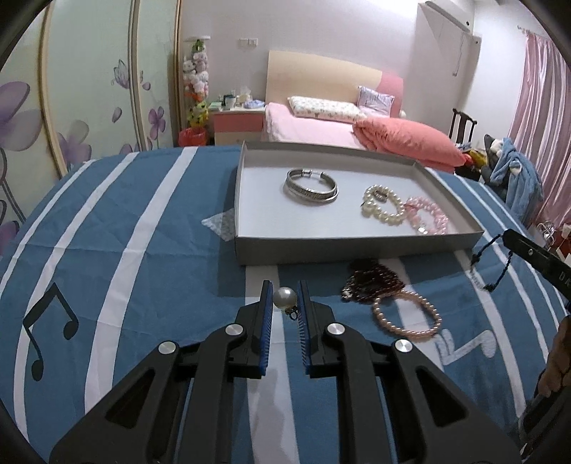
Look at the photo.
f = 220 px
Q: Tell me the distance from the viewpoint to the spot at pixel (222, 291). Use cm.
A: It's 16.9 centimeters away.
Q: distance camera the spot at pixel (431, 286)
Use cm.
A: The spot at pixel (431, 286) sits about 18.8 centimeters away.
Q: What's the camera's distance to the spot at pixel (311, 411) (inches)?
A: About 4.2 inches.
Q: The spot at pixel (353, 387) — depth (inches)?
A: About 1.9 inches from the camera.
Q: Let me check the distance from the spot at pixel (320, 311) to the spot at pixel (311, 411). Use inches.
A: Straight line: 3.3 inches.
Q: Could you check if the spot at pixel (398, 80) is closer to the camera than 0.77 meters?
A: No.
